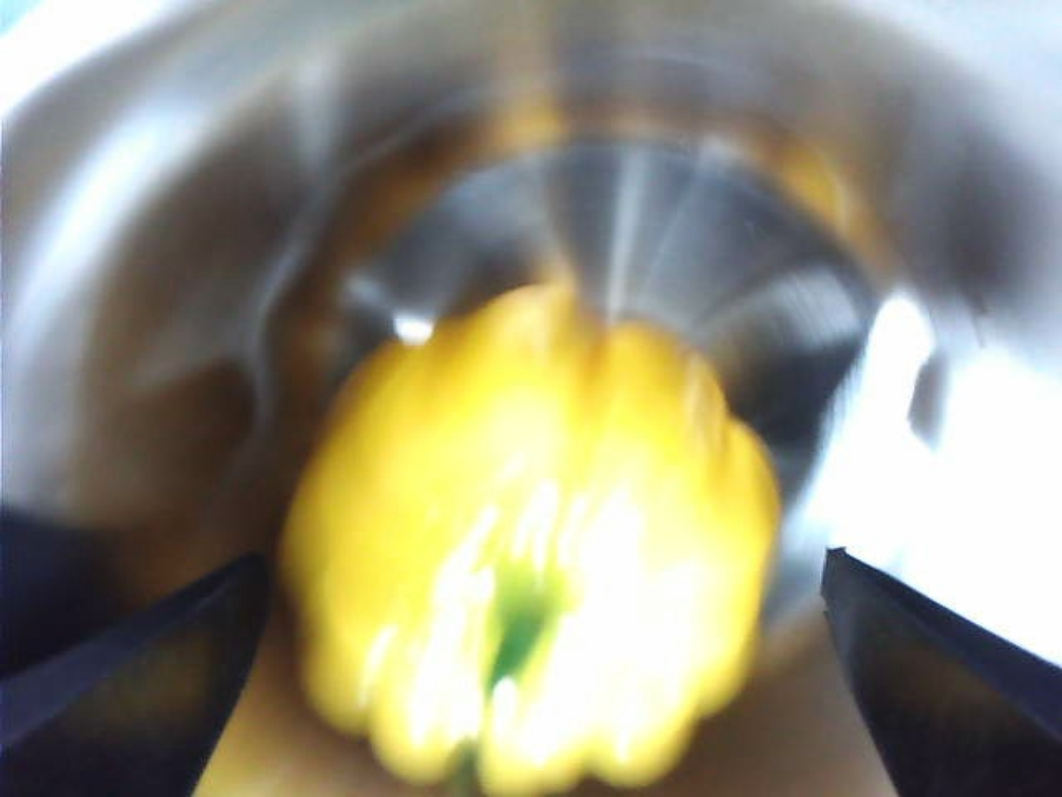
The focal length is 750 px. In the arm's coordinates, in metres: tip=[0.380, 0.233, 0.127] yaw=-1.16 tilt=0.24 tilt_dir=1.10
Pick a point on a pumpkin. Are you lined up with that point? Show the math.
Pumpkin: pixel (531, 615)
Spot straight below the gripper: (550, 575)
Offset right in the image: about 0.000 m
Offset up in the image: about 0.002 m
Image right, in the arm's axes = (cos(yaw), sin(yaw)) = (cos(-1.16), sin(-1.16)) = (0.399, -0.917)
Image up, in the arm's axes = (-sin(yaw), cos(yaw)) = (0.917, 0.399)
Move = offset right * image right + offset up * image up = 0.000 * (0.399, -0.917) + 0.002 * (0.917, 0.399) = (0.002, 0.001) m
Goal = tip + move = (0.380, 0.233) + (0.002, 0.001) = (0.382, 0.234) m
Distance to move = sqrt(0.002^2 + 0.001^2) = 0.002 m
Lined up (within 0.02 m)? 0.002 < 0.02, so yes
